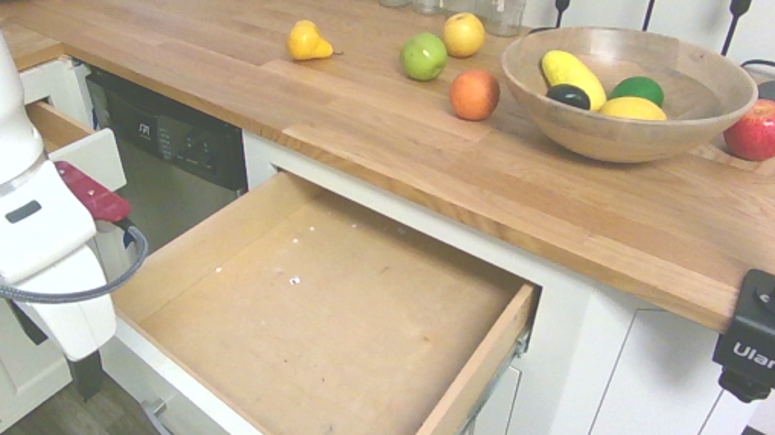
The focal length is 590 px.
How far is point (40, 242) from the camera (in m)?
0.375
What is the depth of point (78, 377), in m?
0.472
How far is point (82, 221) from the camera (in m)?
0.393
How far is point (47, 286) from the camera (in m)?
0.381
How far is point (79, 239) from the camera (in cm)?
39.0
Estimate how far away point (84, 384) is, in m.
0.482
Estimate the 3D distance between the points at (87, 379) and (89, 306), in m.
0.120
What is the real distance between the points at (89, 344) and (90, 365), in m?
0.083
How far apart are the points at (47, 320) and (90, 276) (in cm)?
3.7
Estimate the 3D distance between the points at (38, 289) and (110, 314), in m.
0.056
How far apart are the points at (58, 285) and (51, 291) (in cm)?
0.6
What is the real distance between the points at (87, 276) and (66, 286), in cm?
1.5
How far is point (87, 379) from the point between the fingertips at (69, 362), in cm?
5.7
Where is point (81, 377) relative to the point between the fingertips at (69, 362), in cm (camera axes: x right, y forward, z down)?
3.3, -5.2, -0.6
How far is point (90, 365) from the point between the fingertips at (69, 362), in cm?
6.7
